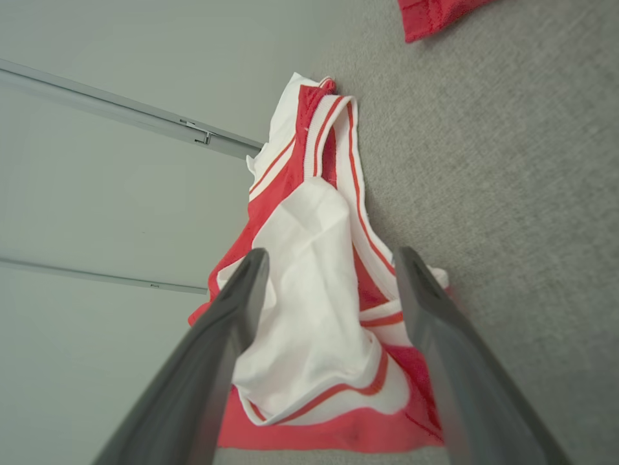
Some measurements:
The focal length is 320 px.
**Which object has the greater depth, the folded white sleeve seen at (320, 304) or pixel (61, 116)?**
pixel (61, 116)

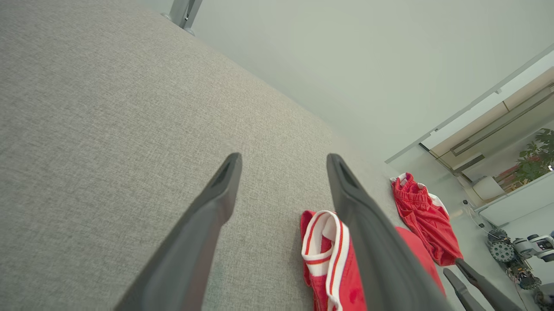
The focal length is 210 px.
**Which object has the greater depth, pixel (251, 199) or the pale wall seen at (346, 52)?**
the pale wall seen at (346, 52)

